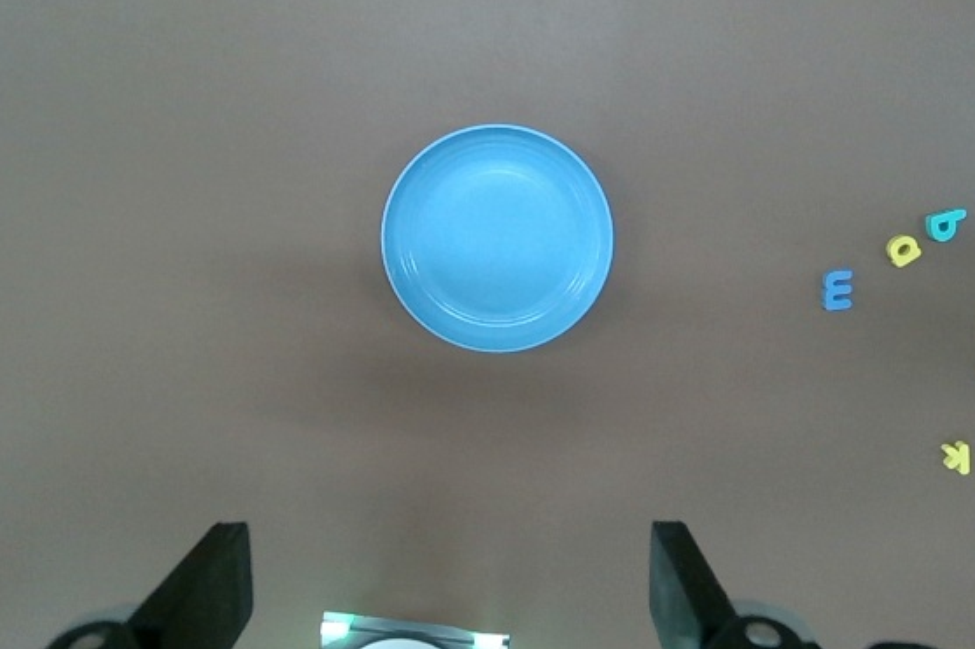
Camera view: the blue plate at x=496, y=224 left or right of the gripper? Right.
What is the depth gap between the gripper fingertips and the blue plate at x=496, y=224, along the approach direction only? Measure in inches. 17.1 in.
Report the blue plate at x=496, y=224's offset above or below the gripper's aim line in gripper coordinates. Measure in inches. 2.9 in up.
